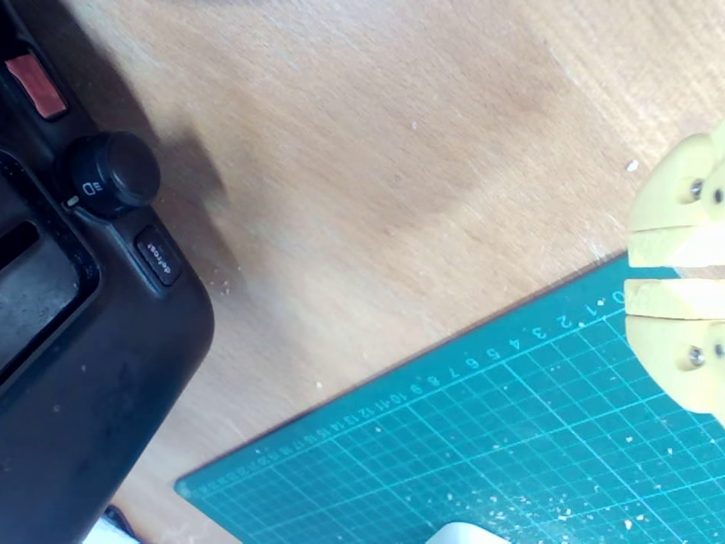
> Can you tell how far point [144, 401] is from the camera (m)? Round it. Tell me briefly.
The camera sees point [144, 401] at a depth of 0.25 m.
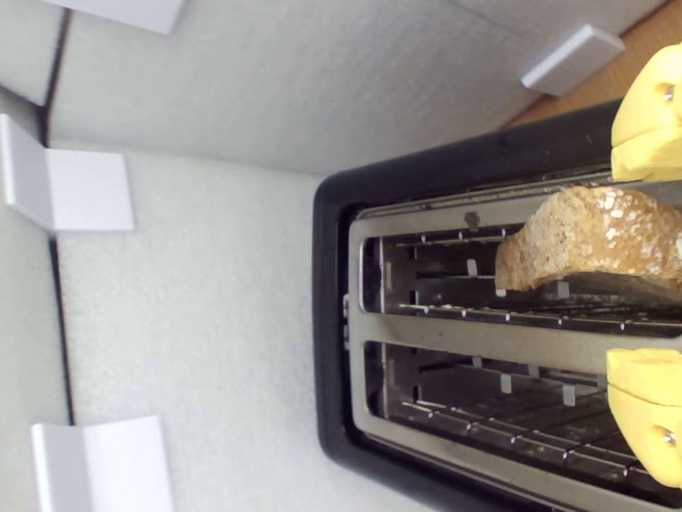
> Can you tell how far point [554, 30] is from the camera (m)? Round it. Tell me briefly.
The camera sees point [554, 30] at a depth of 0.48 m.
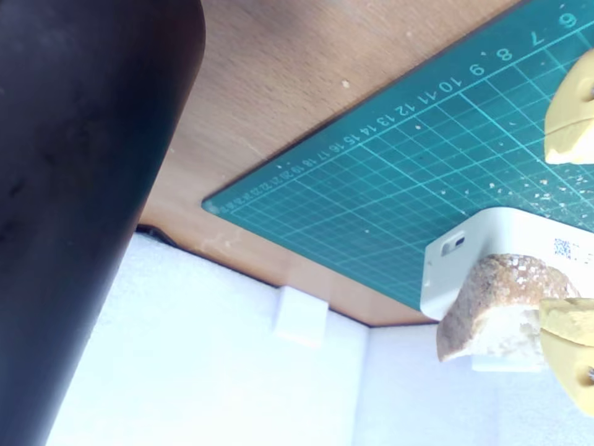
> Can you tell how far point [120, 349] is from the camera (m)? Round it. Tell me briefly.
The camera sees point [120, 349] at a depth of 0.49 m.
